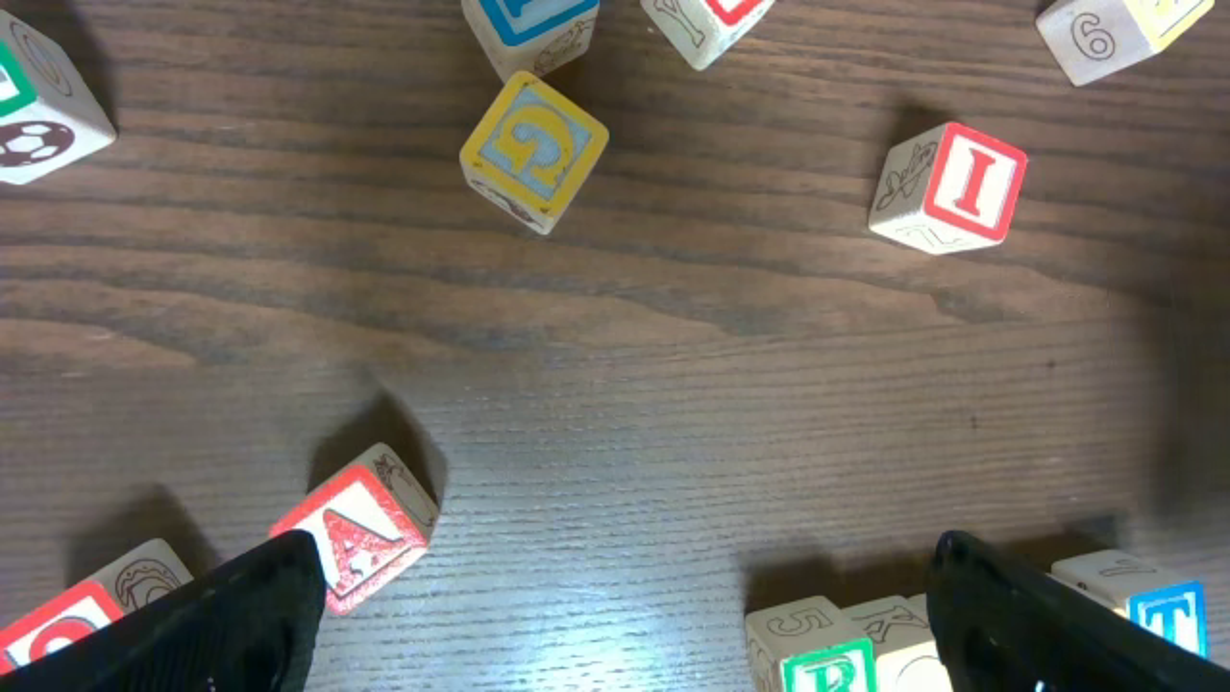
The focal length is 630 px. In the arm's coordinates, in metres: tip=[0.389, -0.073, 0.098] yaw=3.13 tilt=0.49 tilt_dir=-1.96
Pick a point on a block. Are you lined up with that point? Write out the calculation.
Block: at (535, 145)
Where the gripper would land: (553, 451)
Error right in the image ≈ -0.008 m
Error up in the image ≈ 0.087 m
Image right, in the arm's axes = (cos(yaw), sin(yaw)) = (cos(3.13), sin(3.13)) = (-1.000, 0.012)
Image up, in the arm's axes = (-sin(yaw), cos(yaw)) = (-0.012, -1.000)
Move = error right × image right + error up × image up = -0.008 × (-1.000, 0.012) + 0.087 × (-0.012, -1.000) = (0.007, -0.087) m
New position = tip + move = (0.389, -0.073) + (0.007, -0.087) = (0.396, -0.160) m
Distance to move = √(0.007² + (-0.087)²) = 0.087 m
Lined up (within 0.02 m)? 0.087 ≥ 0.02, so no
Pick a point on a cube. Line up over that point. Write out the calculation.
Cube: at (369, 516)
Where the gripper would land: (553, 451)
Error right in the image ≈ -0.050 m
Error up in the image ≈ -0.011 m
Image right, in the arm's axes = (cos(yaw), sin(yaw)) = (cos(3.13), sin(3.13)) = (-1.000, 0.012)
Image up, in the arm's axes = (-sin(yaw), cos(yaw)) = (-0.012, -1.000)
Move = error right × image right + error up × image up = -0.050 × (-1.000, 0.012) + (-0.011) × (-0.012, -1.000) = (0.050, 0.010) m
New position = tip + move = (0.389, -0.073) + (0.050, 0.010) = (0.439, -0.063) m
Distance to move = √(0.050² + 0.010²) = 0.051 m
Lined up before moving (within 0.02 m)? 0.051 ≥ 0.02, so no
